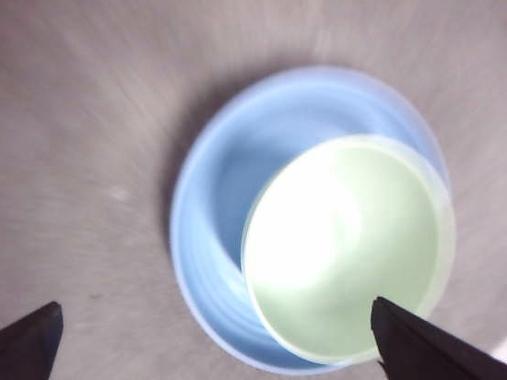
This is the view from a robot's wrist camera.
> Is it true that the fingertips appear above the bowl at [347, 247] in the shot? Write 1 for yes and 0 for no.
0.
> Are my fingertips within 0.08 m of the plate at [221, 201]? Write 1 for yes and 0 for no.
0
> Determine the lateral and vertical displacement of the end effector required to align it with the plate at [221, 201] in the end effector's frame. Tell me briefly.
It's 0.001 m right and 0.020 m down.
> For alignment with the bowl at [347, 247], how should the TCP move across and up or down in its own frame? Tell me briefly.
Go 0.092 m right and 0.061 m down.
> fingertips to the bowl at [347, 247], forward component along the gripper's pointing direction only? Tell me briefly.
The bowl at [347, 247] is 0.171 m ahead.
